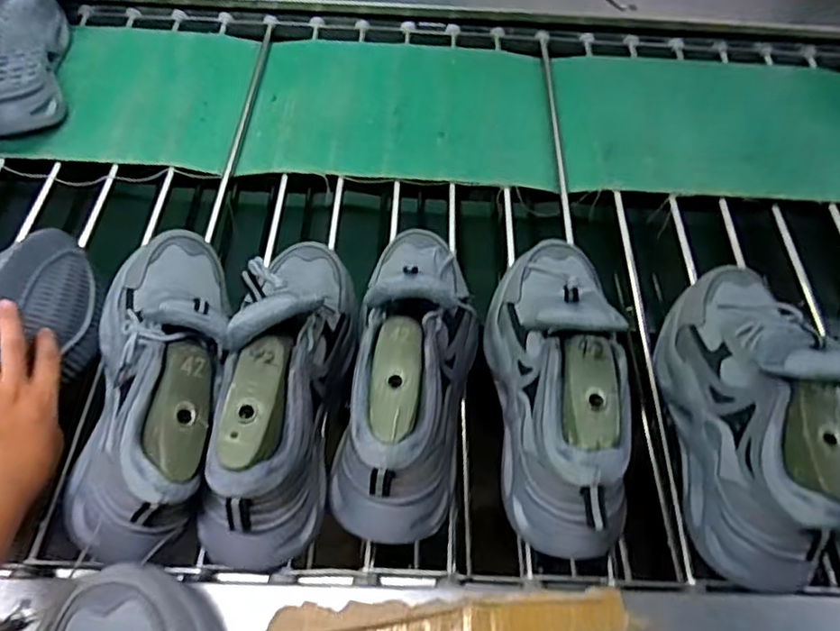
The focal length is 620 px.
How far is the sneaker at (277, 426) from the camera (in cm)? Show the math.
Opposite edges: (304, 241), (255, 572)
Actual size parallel to the image plane ≈ 28.1 cm
Apparent size = √((304 − 255)² + (572 − 241)²) = 335 px
Distance from the camera = focal length × actual size ÷ apparent size = 620 × 28.1 ÷ 335 = 52.0 cm
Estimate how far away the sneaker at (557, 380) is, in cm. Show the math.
Opposite edges: (551, 238), (565, 558)
Actual size parallel to the image plane ≈ 27.9 cm
Apparent size = √((565 − 551)² + (558 − 238)²) = 320 px
Distance from the camera = focal length × actual size ÷ apparent size = 620 × 27.9 ÷ 320 = 54.1 cm
